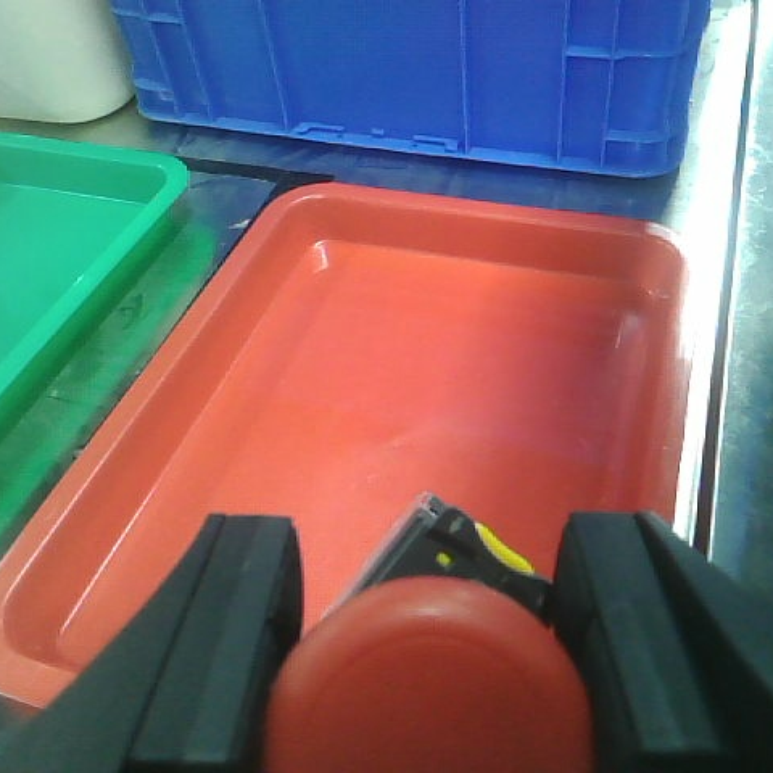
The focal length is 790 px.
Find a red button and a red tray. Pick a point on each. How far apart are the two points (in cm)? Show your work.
Red button: at (424, 677), depth ≈ 8.4 cm
Red tray: at (448, 337), depth ≈ 44.1 cm
Difference across the image ≈ 4.8 cm
Depth difference = 44.1 − 8.4 = 35.7 cm
Straight-line distance = √(difference across the image² + depth difference²) = √(4.8² + 35.7²) = 36.0 cm
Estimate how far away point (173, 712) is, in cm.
7.6
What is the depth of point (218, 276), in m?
0.446
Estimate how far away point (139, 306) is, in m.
0.481
